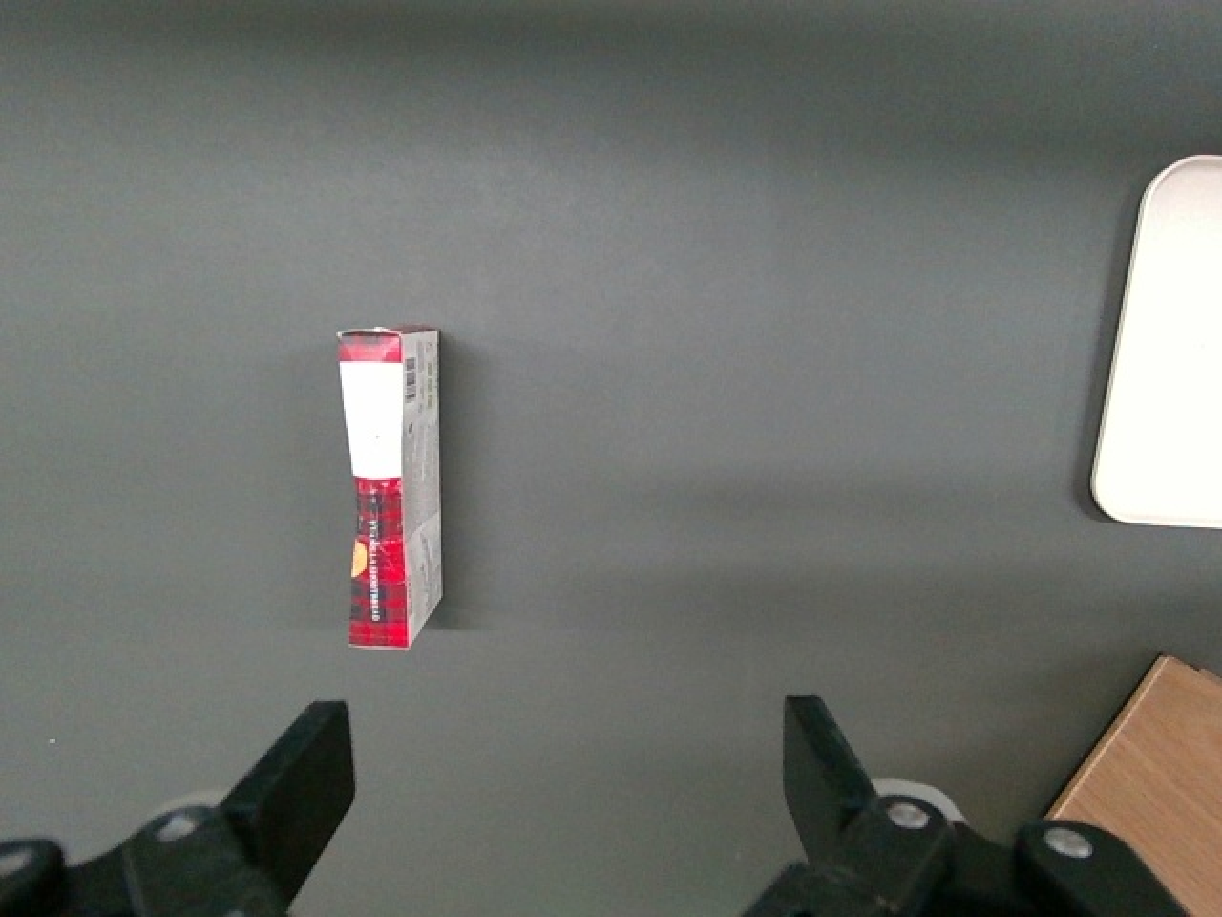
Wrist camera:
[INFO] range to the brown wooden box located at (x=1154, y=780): 53.0 cm
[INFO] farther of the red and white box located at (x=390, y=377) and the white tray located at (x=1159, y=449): the white tray
